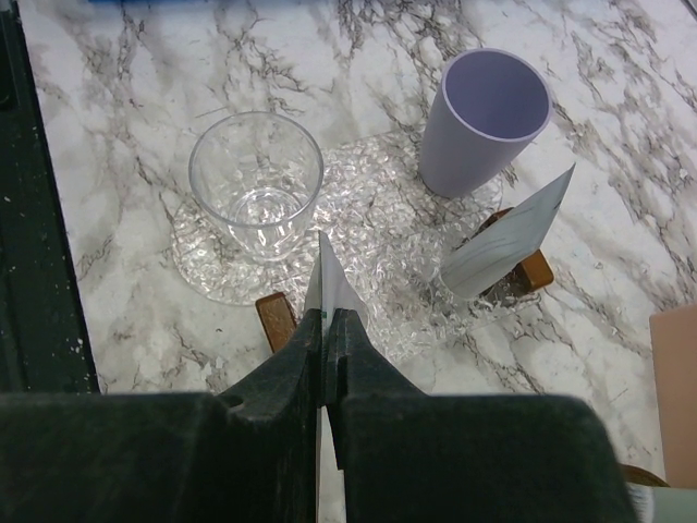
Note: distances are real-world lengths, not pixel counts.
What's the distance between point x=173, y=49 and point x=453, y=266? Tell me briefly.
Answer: 33.3 centimeters
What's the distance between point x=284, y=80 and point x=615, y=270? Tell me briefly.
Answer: 35.0 centimeters
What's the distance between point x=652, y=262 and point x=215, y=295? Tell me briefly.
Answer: 38.6 centimeters
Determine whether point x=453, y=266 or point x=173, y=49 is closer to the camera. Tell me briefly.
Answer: That's point x=453, y=266.
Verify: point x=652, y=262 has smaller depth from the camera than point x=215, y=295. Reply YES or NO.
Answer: NO
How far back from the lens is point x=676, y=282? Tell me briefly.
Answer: Approximately 38.3 centimeters.
